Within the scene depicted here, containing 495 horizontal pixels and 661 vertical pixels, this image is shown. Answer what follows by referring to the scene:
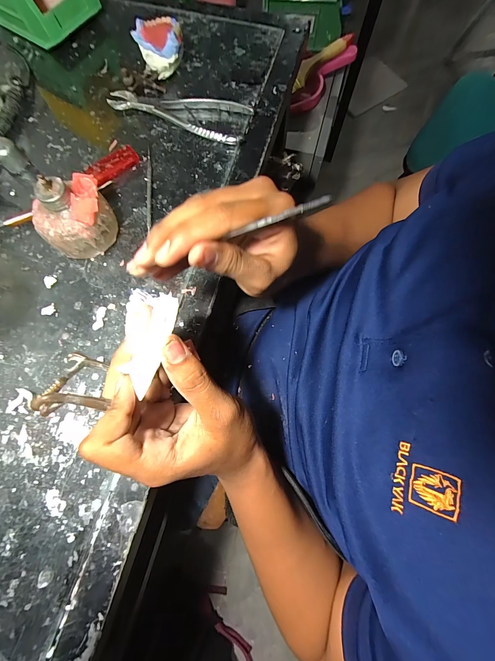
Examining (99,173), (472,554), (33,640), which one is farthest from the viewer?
(99,173)

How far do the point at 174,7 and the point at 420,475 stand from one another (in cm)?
67.8

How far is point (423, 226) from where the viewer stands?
0.784 ft

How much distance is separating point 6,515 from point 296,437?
0.902 ft

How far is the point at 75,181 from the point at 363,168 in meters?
1.33

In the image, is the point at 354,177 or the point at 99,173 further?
the point at 354,177

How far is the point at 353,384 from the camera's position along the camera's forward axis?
9.15 inches

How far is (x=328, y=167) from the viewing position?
1.24 metres

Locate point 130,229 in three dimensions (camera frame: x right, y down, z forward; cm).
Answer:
(-14.0, -12.0, 33.3)

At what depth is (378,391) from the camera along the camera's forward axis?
21.5 cm

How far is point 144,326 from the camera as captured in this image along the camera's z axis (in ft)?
0.60

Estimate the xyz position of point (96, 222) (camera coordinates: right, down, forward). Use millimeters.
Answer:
(-156, -112, 290)

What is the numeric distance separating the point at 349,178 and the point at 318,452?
134.5 centimetres

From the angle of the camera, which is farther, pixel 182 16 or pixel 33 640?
pixel 182 16

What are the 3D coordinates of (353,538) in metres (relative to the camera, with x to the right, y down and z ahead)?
(0.073, 0.143, 0.192)

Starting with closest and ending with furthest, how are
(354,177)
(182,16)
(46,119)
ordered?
(46,119), (182,16), (354,177)

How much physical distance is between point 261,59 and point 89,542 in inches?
24.45

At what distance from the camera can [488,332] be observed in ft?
0.53

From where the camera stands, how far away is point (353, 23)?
2.258ft

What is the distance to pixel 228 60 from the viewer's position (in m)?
0.40

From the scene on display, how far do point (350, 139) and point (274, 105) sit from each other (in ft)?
3.70

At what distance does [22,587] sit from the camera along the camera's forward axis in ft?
0.79

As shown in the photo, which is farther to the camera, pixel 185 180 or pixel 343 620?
pixel 185 180
